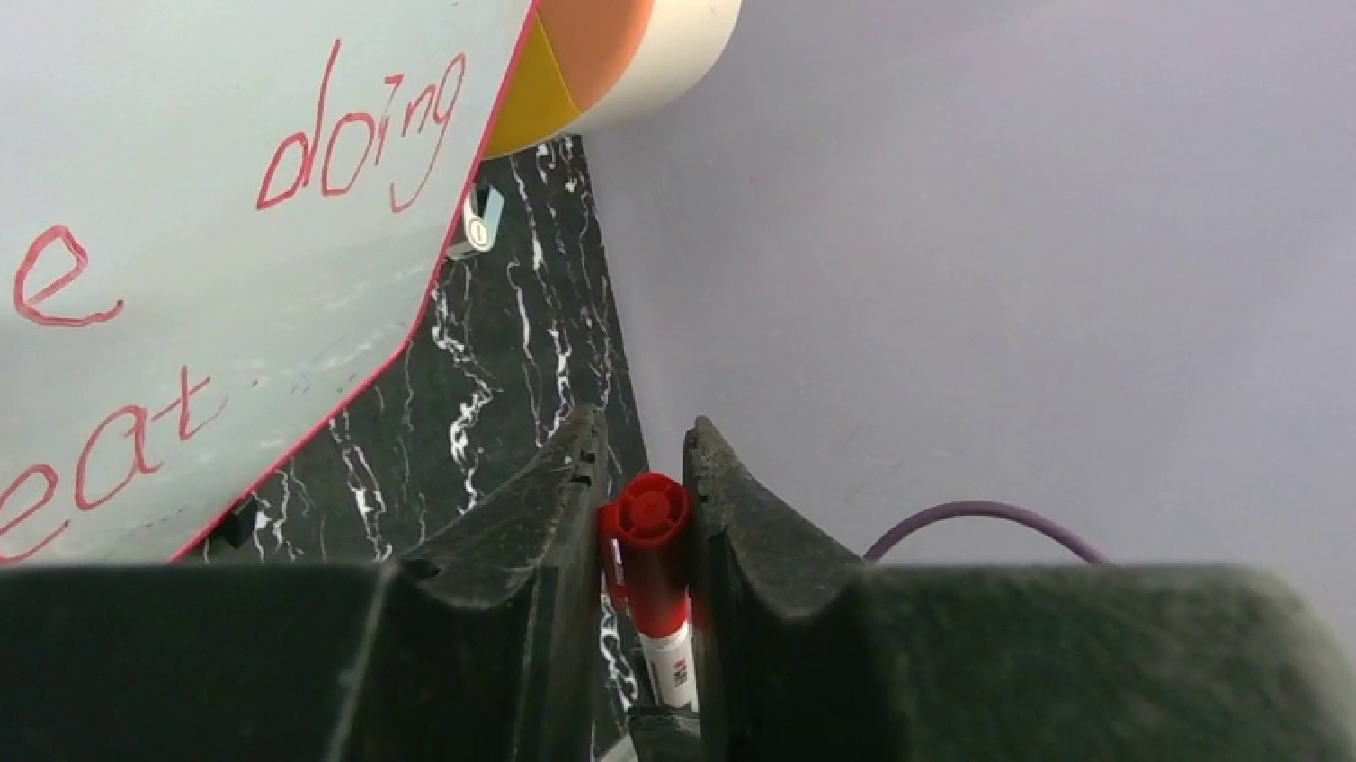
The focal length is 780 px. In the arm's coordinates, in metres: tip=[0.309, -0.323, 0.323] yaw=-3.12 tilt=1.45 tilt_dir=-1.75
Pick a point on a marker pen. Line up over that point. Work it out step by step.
Marker pen: at (641, 520)
Where the gripper would land: (76, 540)
Error right in the image ~ -0.019 m (as if seen from straight overhead; perspective puts the point's pixel right of the landing spot)
Error up in the image ~ -0.023 m (as if seen from straight overhead; perspective puts the point's pixel above the landing spot)
Image right, in the arm's axes = (cos(yaw), sin(yaw)) = (cos(-3.12), sin(-3.12)) = (-1.000, -0.022)
Image up, in the arm's axes = (-sin(yaw), cos(yaw)) = (0.022, -1.000)
Move = error right * image right + error up * image up = -0.019 * (-1.000, -0.022) + (-0.023) * (0.022, -1.000) = (0.018, 0.023) m
Target = tip + move = (0.309, -0.323) + (0.018, 0.023) = (0.327, -0.300) m
Length of the move = sqrt(0.018**2 + 0.023**2) = 0.029 m
Lined up before the move (within 0.02 m)? 0.029 >= 0.02, so no
